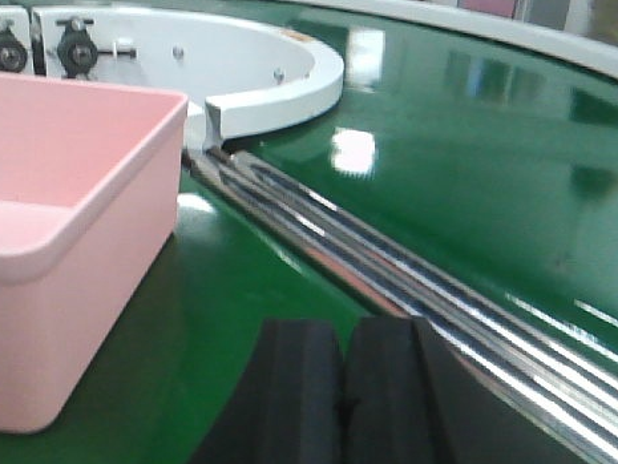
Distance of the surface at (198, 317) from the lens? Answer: It's roughly 40.6 cm from the lens.
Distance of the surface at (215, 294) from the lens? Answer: It's roughly 42.9 cm from the lens.
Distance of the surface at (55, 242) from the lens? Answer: It's roughly 27.7 cm from the lens.
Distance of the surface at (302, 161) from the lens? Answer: It's roughly 65.1 cm from the lens.
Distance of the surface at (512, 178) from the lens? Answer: It's roughly 64.8 cm from the lens.
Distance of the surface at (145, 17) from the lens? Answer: It's roughly 107.1 cm from the lens.
